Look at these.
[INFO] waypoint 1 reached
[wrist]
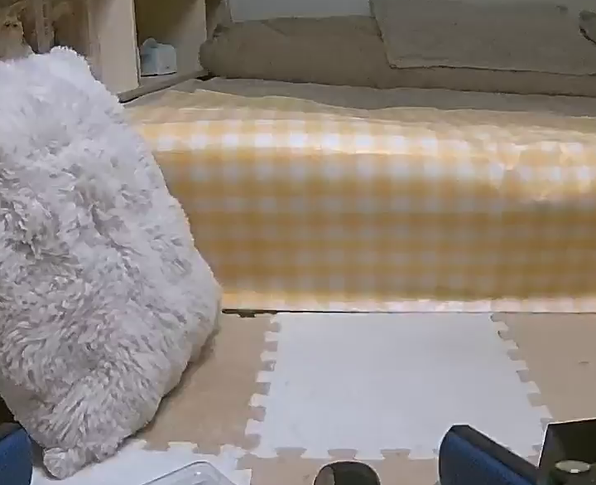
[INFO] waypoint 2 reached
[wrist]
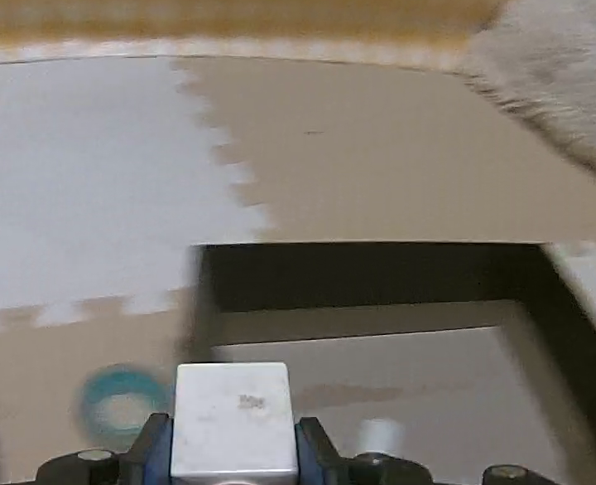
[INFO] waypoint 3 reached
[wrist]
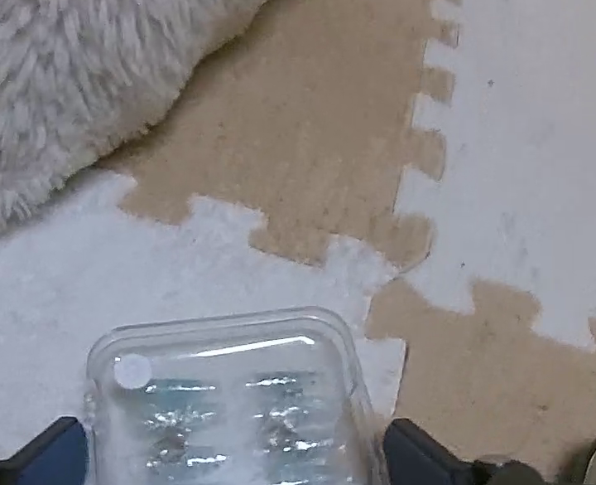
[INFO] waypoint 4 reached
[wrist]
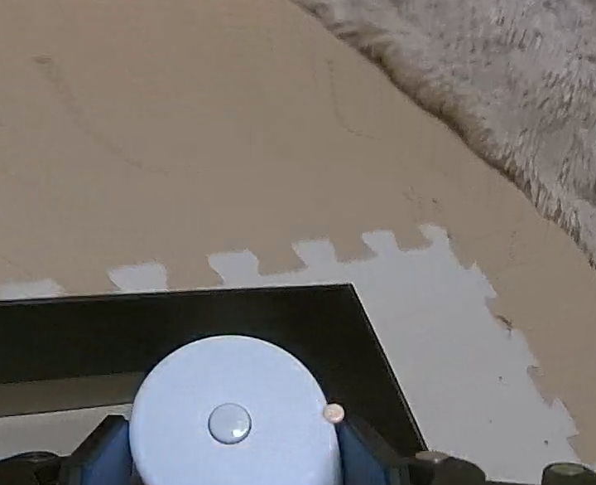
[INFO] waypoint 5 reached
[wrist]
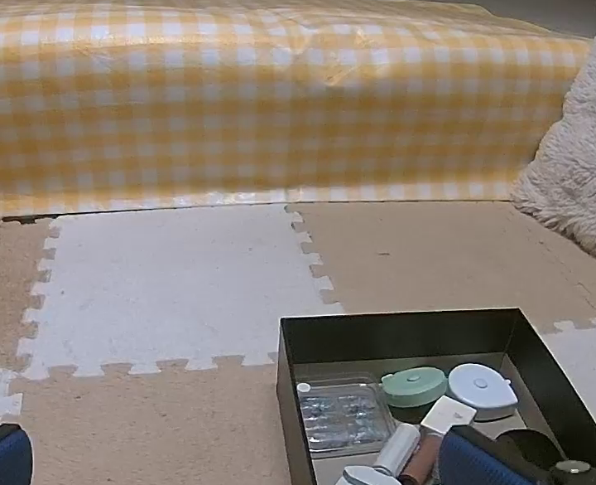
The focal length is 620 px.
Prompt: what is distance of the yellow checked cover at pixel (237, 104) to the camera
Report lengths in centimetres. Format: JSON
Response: {"result_cm": 67.9}

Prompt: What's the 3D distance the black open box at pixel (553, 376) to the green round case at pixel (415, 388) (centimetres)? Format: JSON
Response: {"result_cm": 10.5}

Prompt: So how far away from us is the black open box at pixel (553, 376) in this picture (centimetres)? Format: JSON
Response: {"result_cm": 41.7}

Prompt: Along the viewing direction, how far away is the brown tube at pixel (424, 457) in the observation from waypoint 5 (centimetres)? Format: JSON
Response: {"result_cm": 40.0}

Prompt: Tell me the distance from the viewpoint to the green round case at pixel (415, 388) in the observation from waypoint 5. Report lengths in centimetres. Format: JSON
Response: {"result_cm": 45.0}

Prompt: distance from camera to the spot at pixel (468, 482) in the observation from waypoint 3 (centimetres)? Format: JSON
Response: {"result_cm": 11.0}

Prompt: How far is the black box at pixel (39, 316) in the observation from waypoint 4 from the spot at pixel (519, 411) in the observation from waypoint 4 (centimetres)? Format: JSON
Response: {"result_cm": 25.0}

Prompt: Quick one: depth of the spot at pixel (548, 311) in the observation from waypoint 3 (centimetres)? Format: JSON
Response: {"result_cm": 19.8}

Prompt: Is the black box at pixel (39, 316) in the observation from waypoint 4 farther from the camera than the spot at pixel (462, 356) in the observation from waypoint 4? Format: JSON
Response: {"result": false}

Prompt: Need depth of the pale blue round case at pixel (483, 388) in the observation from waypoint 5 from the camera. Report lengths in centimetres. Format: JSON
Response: {"result_cm": 46.5}

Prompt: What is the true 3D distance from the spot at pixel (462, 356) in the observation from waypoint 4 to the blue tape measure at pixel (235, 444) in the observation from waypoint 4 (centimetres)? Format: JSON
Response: {"result_cm": 20.3}

